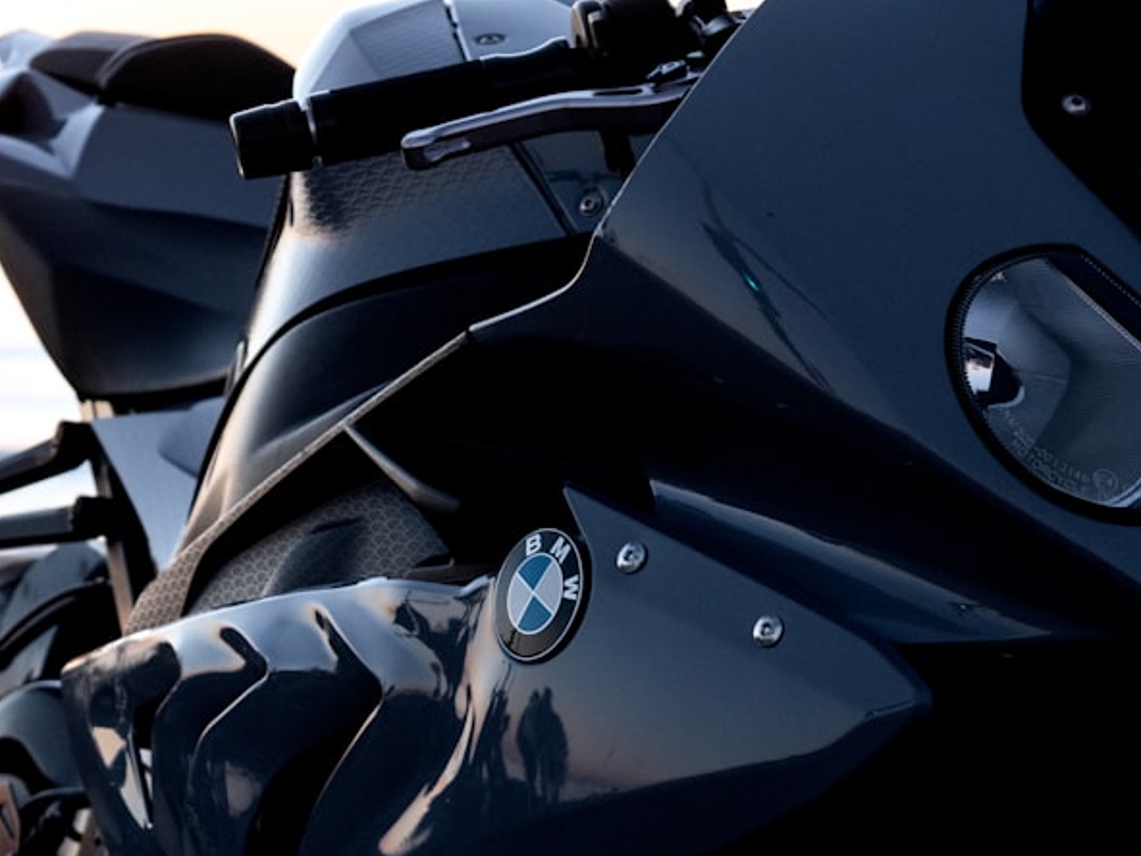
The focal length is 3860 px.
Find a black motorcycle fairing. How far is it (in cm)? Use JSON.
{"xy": [451, 774], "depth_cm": 171.7}
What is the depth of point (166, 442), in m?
2.660
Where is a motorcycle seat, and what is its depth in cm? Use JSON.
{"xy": [170, 72], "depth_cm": 286.5}
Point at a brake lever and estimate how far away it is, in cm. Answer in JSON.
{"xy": [548, 118], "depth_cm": 171.0}
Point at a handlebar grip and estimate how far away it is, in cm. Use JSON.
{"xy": [396, 107], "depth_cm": 185.4}
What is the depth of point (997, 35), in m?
1.631
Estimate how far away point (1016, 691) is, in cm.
159.3
